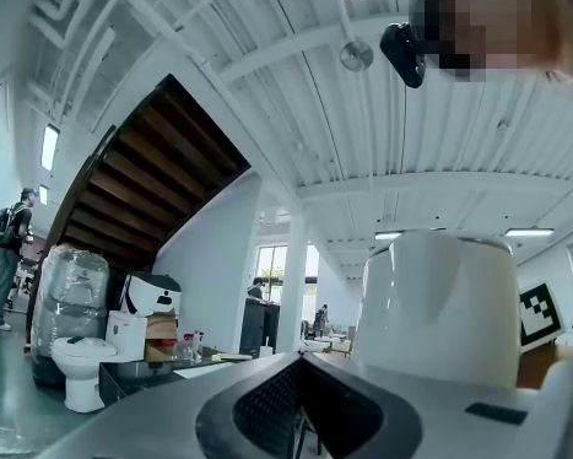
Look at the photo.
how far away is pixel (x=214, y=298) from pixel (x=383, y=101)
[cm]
247.9cm
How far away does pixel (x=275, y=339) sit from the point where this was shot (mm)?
2289mm
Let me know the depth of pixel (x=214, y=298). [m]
1.734m
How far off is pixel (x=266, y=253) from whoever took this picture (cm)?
515.7cm
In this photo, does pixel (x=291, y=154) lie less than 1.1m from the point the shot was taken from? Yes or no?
no
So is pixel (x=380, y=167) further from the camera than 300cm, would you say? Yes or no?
no
